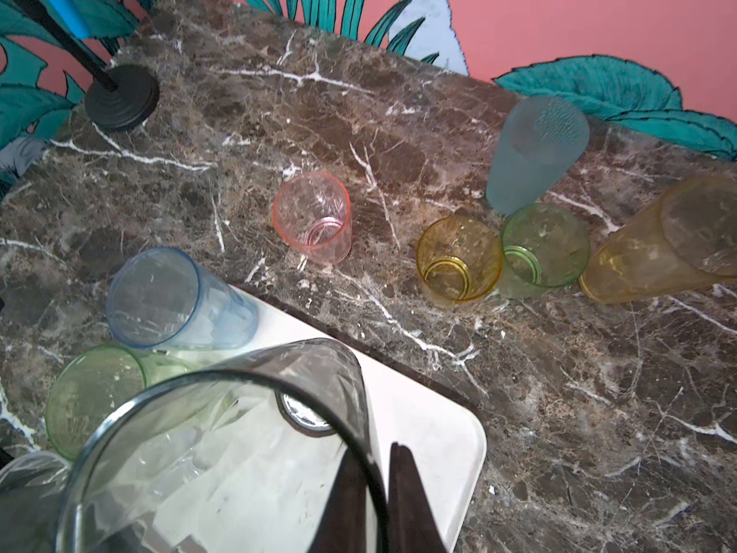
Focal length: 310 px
Query: I want the one farther from the camera, pixel [453, 146] or pixel [423, 515]. Reply in plain English.
Result: Looks like pixel [453, 146].
Query: hey which is further back, pixel [512, 144] or pixel [147, 114]
Reply in plain English.
Result: Pixel [147, 114] is farther.
Query: I'd like to know how much farther pixel [273, 108] is than pixel [599, 181] from where the camera is. No need to be exact. Reply in plain English.
Result: The gap is 8 centimetres.
Query: I need the actual distance from pixel [453, 146] to pixel [147, 114], not the on-screen one. No need to be exact. Reply in plain English.
Result: Estimated: 48 centimetres.
